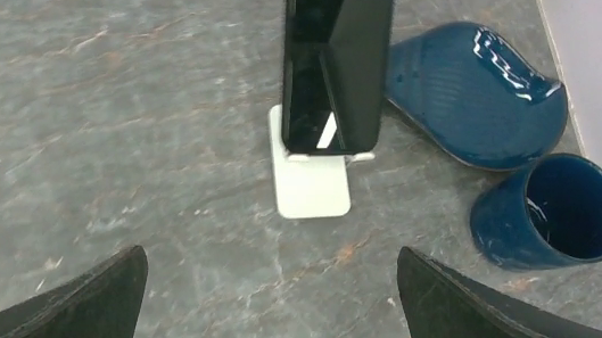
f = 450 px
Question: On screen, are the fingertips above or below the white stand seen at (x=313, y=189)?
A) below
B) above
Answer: A)

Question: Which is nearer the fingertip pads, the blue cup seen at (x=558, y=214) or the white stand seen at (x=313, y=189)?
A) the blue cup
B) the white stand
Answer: B)

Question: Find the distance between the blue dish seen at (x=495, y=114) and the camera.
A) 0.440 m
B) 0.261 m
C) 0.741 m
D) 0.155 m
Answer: A)

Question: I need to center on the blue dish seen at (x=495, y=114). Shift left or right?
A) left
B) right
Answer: B)

